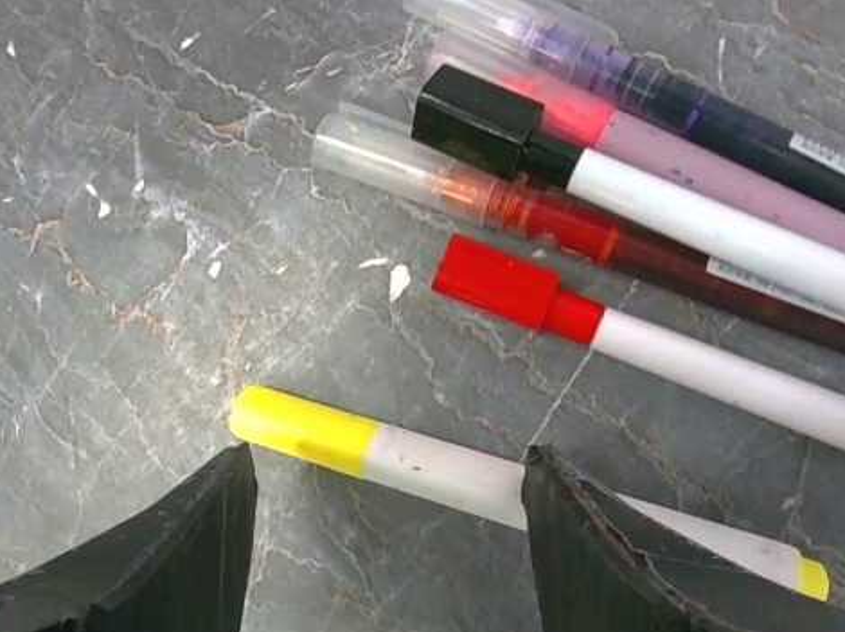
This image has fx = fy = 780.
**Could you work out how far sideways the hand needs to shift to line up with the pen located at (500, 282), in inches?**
right: 0.8 in

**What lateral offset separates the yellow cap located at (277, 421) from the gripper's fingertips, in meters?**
left: 0.024 m

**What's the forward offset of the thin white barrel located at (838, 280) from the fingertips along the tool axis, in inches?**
0.8 in

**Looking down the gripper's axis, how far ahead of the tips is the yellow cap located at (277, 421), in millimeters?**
15 mm

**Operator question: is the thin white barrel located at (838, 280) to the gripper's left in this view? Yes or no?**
no

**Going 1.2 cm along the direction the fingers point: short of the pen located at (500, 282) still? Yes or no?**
yes

